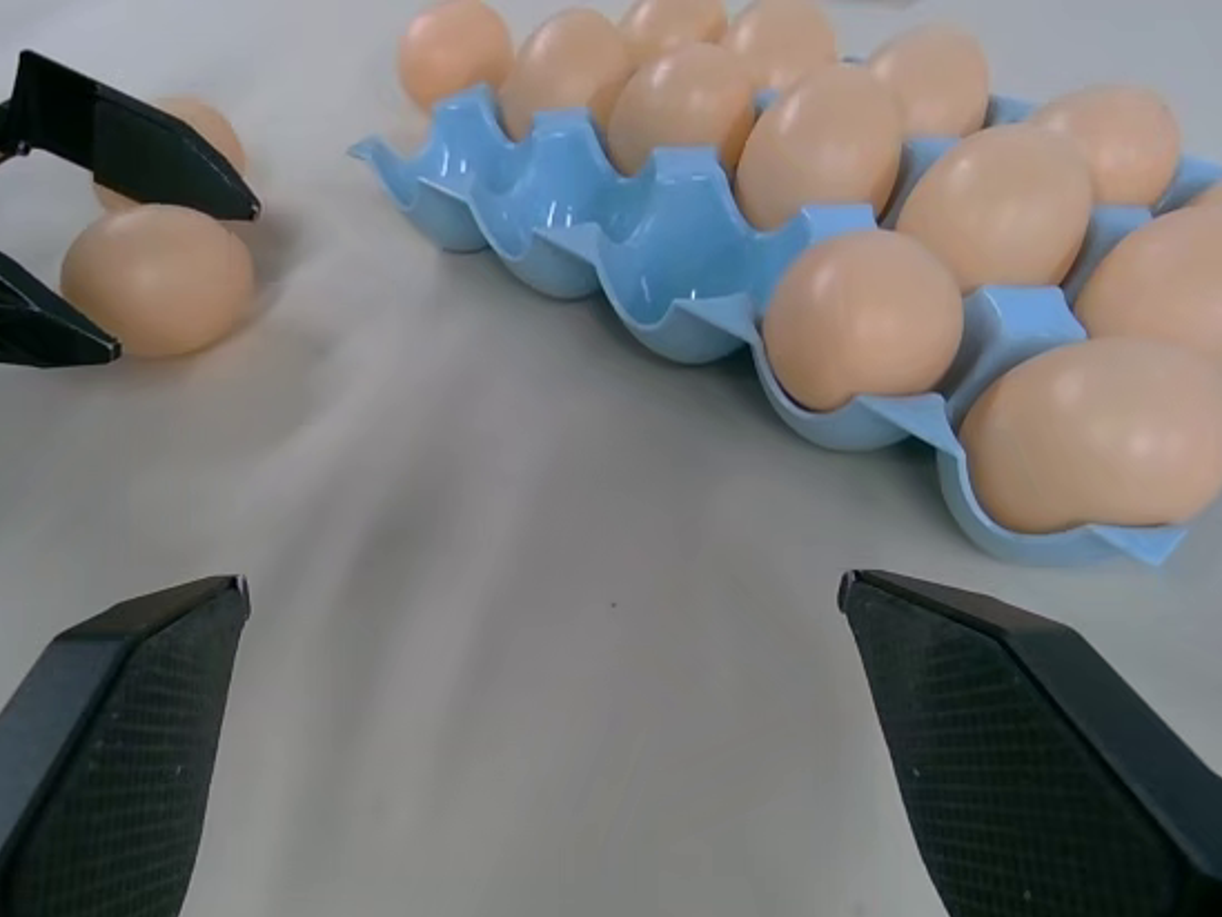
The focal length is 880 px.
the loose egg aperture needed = 52 mm.
